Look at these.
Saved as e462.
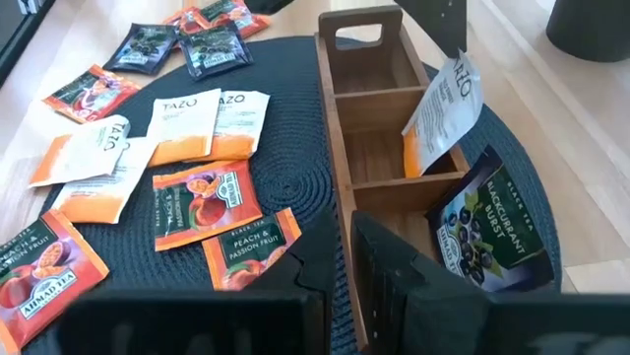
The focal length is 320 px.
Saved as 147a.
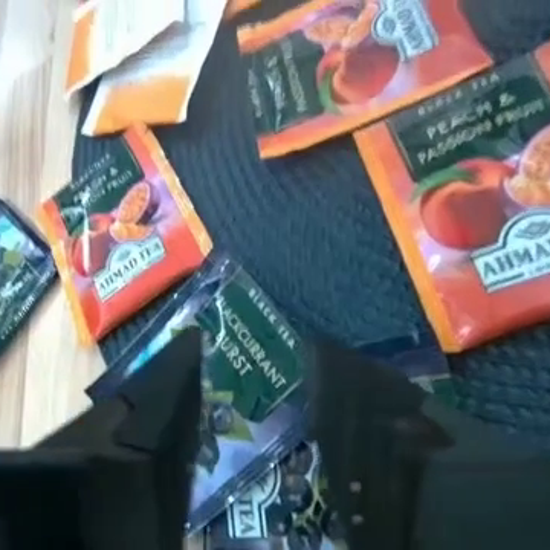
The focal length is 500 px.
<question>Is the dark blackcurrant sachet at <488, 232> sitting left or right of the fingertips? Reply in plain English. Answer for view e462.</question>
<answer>Right!</answer>
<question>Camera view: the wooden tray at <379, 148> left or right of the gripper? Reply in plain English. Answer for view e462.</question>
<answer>Right, no doubt.</answer>
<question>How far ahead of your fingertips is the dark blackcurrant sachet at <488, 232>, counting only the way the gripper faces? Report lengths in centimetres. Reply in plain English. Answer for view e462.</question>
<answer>Something like 3.8 centimeters.</answer>
